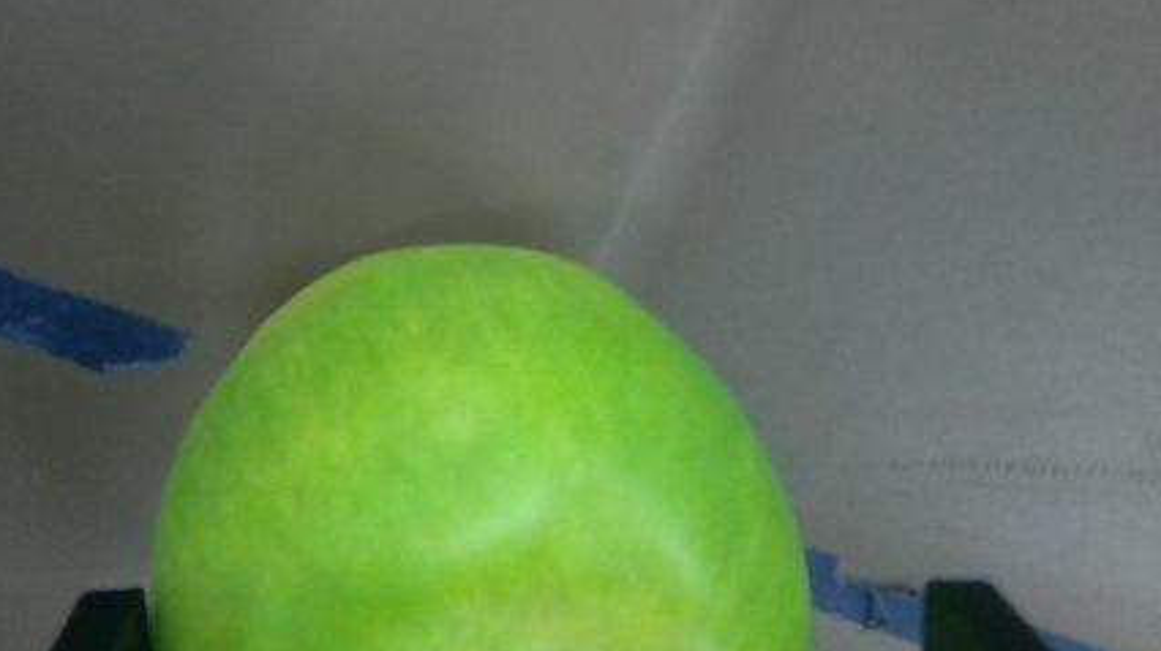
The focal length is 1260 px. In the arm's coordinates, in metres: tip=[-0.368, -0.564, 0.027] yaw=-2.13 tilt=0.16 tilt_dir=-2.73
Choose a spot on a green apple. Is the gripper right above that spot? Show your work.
Green apple: pixel (481, 559)
Where the gripper would land: (527, 610)
Error right in the image ≈ -0.009 m
Error up in the image ≈ 0.019 m
Image right, in the arm's axes = (cos(yaw), sin(yaw)) = (cos(-2.13), sin(-2.13)) = (-0.531, -0.848)
Image up, in the arm's axes = (-sin(yaw), cos(yaw)) = (0.848, -0.531)
Move = error right * image right + error up * image up = -0.009 * (-0.531, -0.848) + 0.019 * (0.848, -0.531) = (0.021, -0.002) m
Goal = tip + move = (-0.368, -0.564) + (0.021, -0.002) = (-0.347, -0.566) m
Distance to move = sqrt(0.021^2 + (-0.002)^2) = 0.021 m
Lined up (within 0.02 m)? 0.021 >= 0.02, so no
